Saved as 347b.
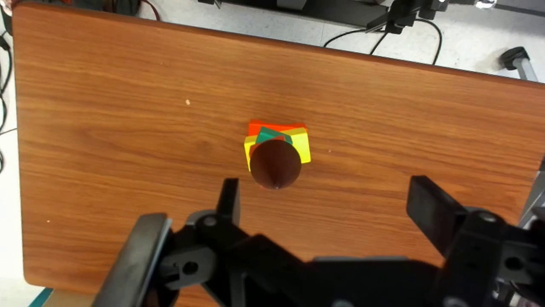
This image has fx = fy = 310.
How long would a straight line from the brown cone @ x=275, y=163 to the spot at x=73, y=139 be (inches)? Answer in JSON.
{"value_in": 10.3}
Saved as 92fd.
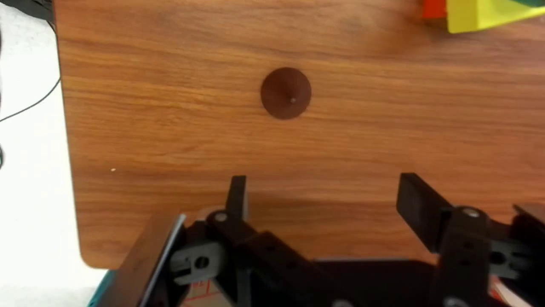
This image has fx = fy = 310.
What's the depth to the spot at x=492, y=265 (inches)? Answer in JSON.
{"value_in": 4.6}
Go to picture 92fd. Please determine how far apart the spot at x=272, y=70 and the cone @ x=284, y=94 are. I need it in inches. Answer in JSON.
{"value_in": 0.8}
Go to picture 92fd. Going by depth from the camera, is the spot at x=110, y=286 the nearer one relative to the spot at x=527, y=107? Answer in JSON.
{"value": true}
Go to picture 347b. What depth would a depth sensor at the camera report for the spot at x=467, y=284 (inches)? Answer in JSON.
{"value_in": 3.0}
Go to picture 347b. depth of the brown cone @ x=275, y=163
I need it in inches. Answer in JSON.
{"value_in": 8.9}
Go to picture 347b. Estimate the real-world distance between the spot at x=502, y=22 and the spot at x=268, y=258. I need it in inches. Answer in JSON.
{"value_in": 51.2}
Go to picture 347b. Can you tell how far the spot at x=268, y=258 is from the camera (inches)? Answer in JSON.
{"value_in": 3.4}
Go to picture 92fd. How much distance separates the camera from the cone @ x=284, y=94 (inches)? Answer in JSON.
{"value_in": 9.4}
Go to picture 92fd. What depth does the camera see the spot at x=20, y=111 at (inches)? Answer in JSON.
{"value_in": 37.9}
